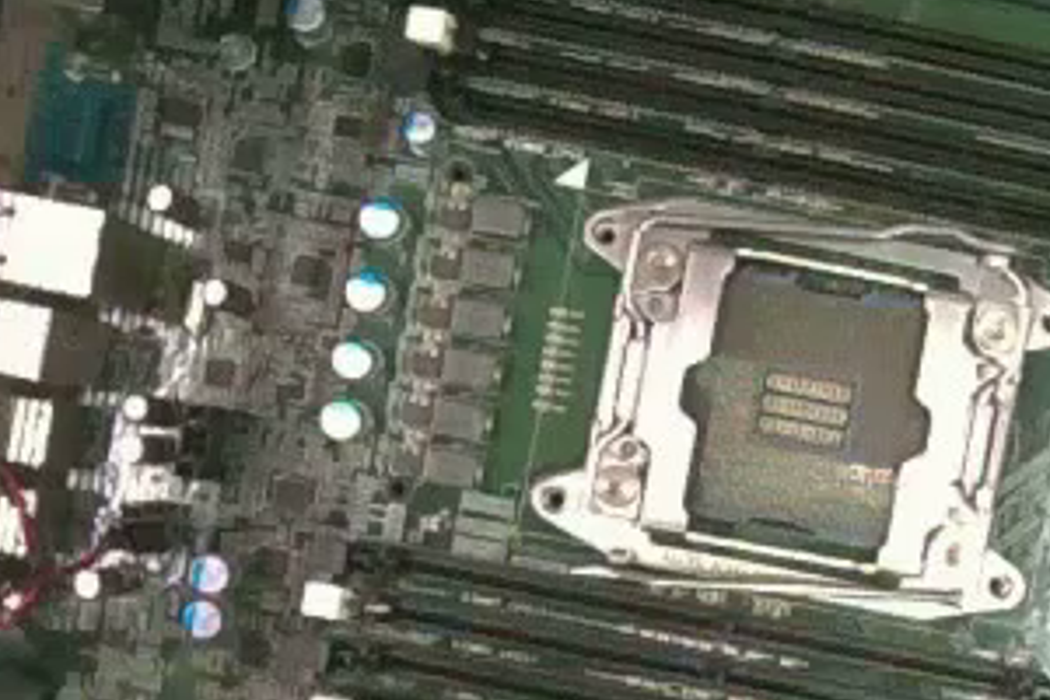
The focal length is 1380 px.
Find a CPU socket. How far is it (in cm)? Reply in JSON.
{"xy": [810, 379], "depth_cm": 28.4}
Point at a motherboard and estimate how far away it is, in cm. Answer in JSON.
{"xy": [677, 432], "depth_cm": 27.9}
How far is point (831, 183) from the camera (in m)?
0.282
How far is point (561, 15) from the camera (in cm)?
28.1
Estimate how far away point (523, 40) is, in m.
0.282
